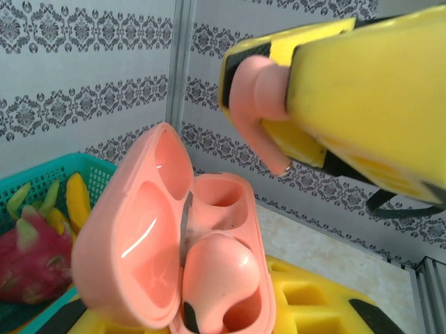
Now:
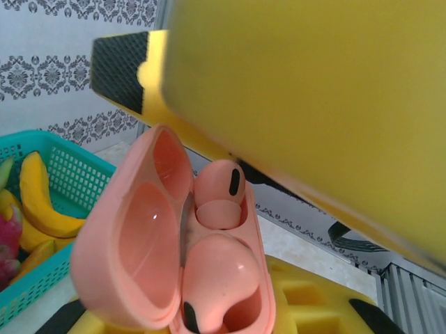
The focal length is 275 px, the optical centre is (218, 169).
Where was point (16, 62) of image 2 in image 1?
[57, 96]
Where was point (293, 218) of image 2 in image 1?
[320, 218]
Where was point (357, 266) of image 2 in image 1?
[389, 261]
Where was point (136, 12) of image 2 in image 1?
[155, 37]
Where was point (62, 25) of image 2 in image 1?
[92, 58]
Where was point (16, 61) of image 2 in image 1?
[57, 95]
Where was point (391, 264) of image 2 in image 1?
[427, 258]
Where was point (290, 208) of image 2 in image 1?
[316, 207]
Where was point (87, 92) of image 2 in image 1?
[116, 114]
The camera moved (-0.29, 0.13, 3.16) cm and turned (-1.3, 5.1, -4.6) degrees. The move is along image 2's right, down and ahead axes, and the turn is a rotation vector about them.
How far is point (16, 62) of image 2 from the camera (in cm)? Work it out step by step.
Same point in image 1: (57, 96)
Lens distortion: small
Without the rotation = (57, 96) rotated by (1.3, -5.1, 4.6) degrees = (28, 70)
Disparity in x = 28 − 16 = 12 px
Pixels from centre = 28 − 218 = -190 px
Depth = (focal length × move right − pixels from centre × move ahead) ÷ disparity = (275 × (-0.29) − (-190) × 3.16) ÷ 12 = (-79.75 − (-600.4)) ÷ 12 = 520.65 ÷ 12 = 43.4 cm
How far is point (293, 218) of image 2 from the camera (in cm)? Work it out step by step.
Same point in image 1: (320, 218)
Lens distortion: small
Without the rotation = (320, 218) rotated by (1.3, -5.1, 4.6) degrees = (289, 217)
Disparity in x = 289 − 293 = -4 px, too small to triangulate
Depth ≈ 71.4 cm
